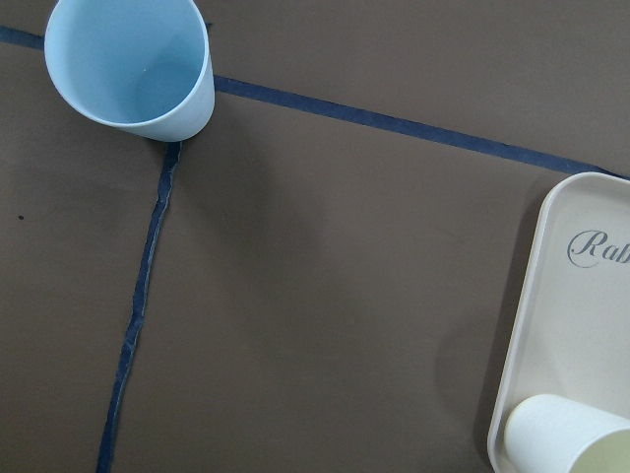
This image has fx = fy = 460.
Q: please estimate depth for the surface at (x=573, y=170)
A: About 31.8 centimeters.
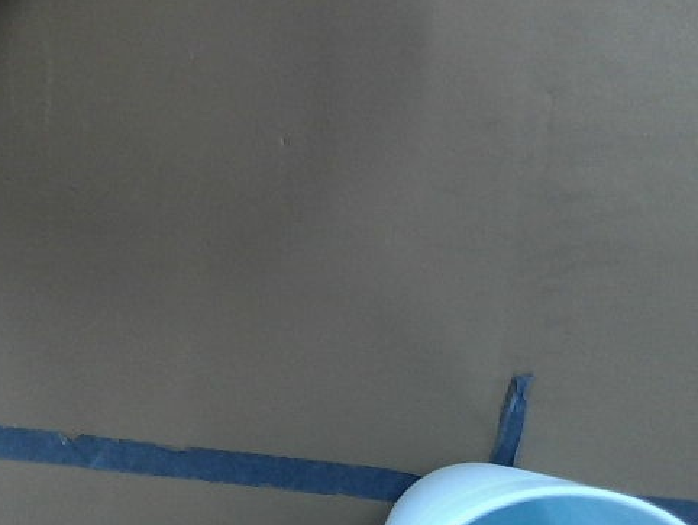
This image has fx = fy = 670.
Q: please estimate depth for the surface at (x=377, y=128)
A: About 21.2 centimeters.
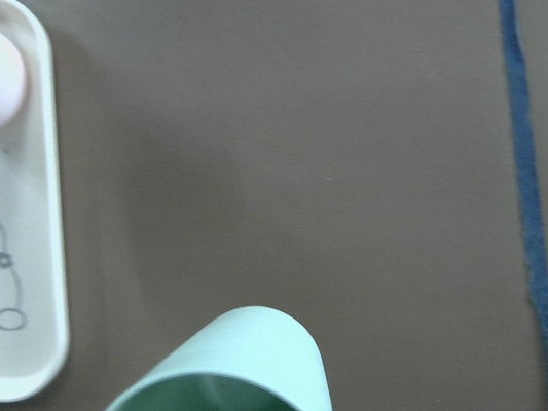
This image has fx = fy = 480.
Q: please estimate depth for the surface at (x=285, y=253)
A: About 25.3 centimeters.
